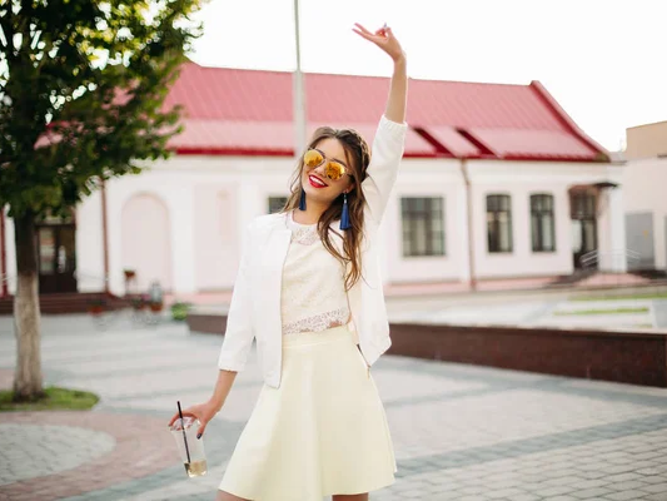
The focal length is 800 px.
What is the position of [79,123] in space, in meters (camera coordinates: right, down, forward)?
(-2.85, -1.42, 9.00)

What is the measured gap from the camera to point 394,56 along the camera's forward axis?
2.90m

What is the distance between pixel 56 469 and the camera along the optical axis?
6169 mm

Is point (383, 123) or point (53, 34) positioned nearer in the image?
point (383, 123)

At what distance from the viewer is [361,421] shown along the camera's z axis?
111 inches

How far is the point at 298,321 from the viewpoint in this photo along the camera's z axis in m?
2.87

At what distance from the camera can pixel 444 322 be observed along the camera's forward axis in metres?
11.7

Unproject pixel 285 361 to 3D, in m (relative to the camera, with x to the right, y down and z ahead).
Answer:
(-0.17, 0.39, 2.85)

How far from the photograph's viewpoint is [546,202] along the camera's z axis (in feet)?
105

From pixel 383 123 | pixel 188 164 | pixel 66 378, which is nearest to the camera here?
pixel 383 123

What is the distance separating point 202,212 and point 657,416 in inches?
859

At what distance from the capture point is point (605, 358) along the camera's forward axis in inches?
342

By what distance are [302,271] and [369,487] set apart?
0.79 meters

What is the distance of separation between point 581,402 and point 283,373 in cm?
555

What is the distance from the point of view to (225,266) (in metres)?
27.2

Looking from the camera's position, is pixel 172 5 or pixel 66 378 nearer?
pixel 172 5

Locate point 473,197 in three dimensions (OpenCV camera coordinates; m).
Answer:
(5.37, -2.04, 30.68)

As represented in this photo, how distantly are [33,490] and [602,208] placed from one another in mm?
30388

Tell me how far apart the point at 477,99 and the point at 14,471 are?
2129 cm

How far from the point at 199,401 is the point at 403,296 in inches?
769

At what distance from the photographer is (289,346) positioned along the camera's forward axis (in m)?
2.86

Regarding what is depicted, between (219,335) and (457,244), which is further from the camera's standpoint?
(457,244)

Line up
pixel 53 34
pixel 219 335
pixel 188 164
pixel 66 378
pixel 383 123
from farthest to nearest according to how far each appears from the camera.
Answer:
1. pixel 188 164
2. pixel 219 335
3. pixel 66 378
4. pixel 53 34
5. pixel 383 123
